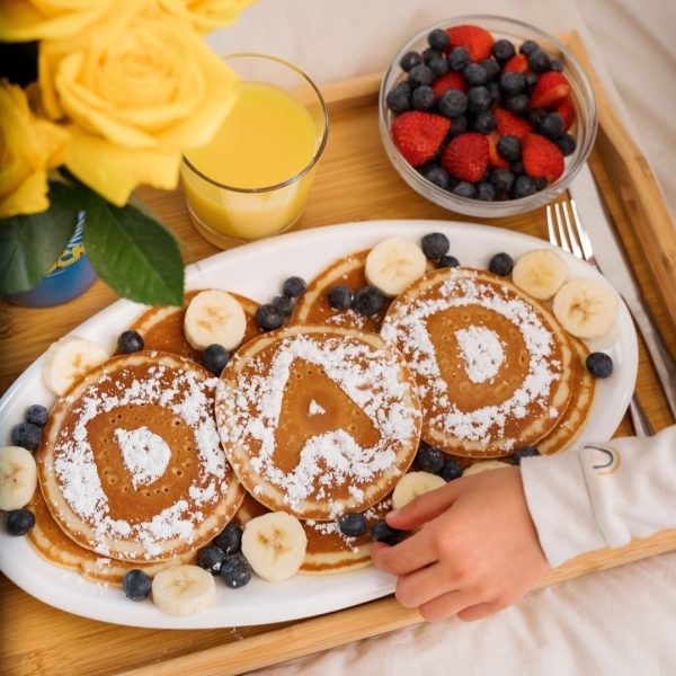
What's the distance to the clear glass bowl at pixel <577, 130> from the camera position?
(A) 158 mm (B) 74 mm (C) 726 mm (D) 339 mm
C
what is distance of the pancake at pixel <139, 460> to the camera
(A) 633 mm (B) 146 mm (C) 304 mm (D) 70 mm
A
depth from camera for the silver fork
(A) 1186 mm (B) 716 mm
B
Depth of the glass of orange juice from the viewer?
(A) 678 mm (B) 358 mm
A
